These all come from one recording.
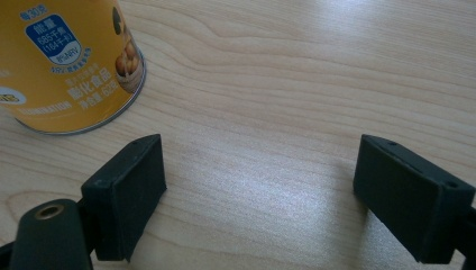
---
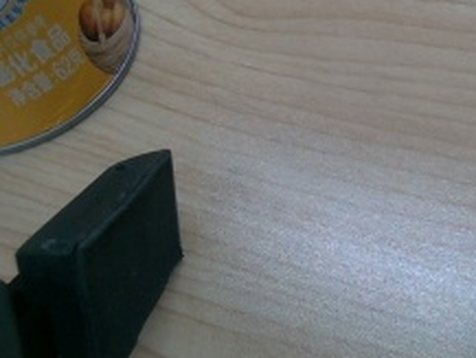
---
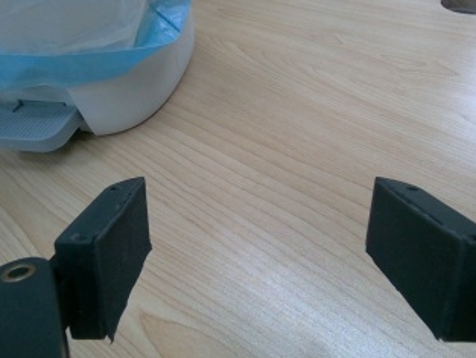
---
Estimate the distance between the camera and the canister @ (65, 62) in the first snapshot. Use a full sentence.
Relative to the camera, the canister @ (65, 62) in the first snapshot sits at a depth of 3.4 inches.
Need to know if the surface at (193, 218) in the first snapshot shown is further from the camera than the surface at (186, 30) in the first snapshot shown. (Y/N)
N
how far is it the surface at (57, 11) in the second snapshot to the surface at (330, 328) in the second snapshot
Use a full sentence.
The estimated distance from the surface at (330, 328) in the second snapshot to the surface at (57, 11) in the second snapshot is 3.4 inches.
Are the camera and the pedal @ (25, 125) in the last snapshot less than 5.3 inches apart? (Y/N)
N
